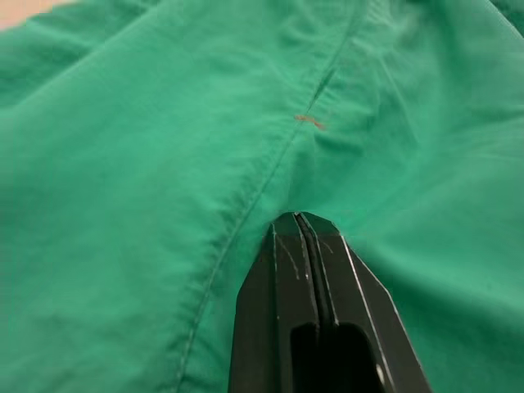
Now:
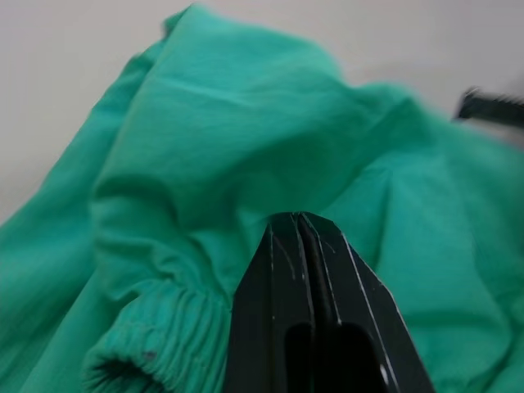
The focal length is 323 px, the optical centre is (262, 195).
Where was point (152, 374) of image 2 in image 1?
out of view
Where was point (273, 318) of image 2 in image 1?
on the gripper
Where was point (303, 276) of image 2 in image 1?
on the gripper
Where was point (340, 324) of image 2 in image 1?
on the gripper
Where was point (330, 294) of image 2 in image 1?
on the gripper
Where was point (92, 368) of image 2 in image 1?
out of view
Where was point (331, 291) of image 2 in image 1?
on the gripper
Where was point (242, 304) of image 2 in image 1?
on the gripper
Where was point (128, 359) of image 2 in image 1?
out of view
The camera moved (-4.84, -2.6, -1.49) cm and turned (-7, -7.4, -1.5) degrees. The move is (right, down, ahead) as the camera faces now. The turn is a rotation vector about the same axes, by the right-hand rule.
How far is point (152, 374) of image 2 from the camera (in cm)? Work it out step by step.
In image 1: out of view, so can't triangulate
Depth ≈ 6.2 cm
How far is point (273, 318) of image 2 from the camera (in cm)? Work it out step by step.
In image 1: it moves with the camera, so can't triangulate
Depth ≈ 5.7 cm
